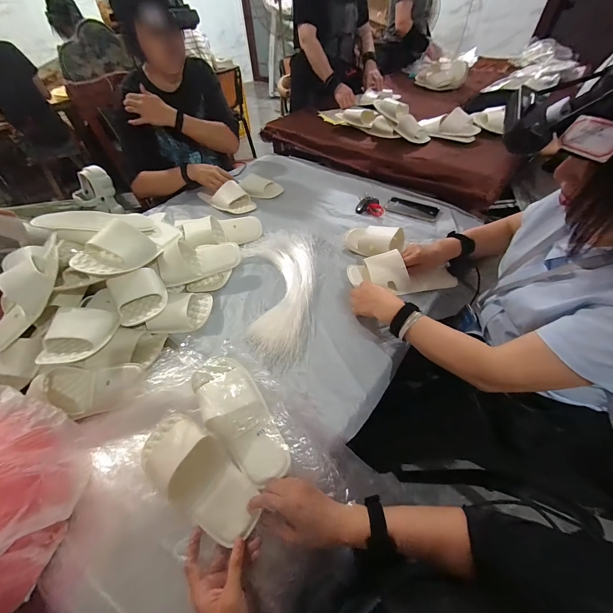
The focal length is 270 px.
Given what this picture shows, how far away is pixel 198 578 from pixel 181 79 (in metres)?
1.268

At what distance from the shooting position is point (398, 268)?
0.626 meters

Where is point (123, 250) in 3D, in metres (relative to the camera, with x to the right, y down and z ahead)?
(-0.385, -0.119, 0.565)

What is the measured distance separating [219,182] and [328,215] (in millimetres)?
390

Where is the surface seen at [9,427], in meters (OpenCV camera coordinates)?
(-0.376, 0.153, 0.339)

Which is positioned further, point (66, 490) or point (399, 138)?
point (399, 138)

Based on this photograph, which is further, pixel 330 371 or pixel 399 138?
pixel 399 138

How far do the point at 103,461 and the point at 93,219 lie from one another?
1.693ft

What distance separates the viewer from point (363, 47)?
4.013 ft

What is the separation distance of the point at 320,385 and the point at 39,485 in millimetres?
411

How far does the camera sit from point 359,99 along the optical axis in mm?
1227

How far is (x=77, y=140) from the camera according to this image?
5.912ft

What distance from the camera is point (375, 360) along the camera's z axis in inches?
22.11

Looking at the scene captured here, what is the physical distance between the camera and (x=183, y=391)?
498 mm

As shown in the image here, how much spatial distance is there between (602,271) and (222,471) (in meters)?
0.643

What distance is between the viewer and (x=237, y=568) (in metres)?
0.337

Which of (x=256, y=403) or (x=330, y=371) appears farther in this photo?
(x=330, y=371)

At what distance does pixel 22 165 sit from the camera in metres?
1.641

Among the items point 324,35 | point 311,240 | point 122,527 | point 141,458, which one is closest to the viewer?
point 122,527

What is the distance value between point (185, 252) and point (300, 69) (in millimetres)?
1077

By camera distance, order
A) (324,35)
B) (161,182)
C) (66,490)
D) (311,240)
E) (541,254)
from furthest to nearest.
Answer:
(324,35)
(161,182)
(311,240)
(541,254)
(66,490)

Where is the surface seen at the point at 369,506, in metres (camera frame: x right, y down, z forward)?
(0.089, 0.284, 0.381)

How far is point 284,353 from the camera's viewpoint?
1.848 ft
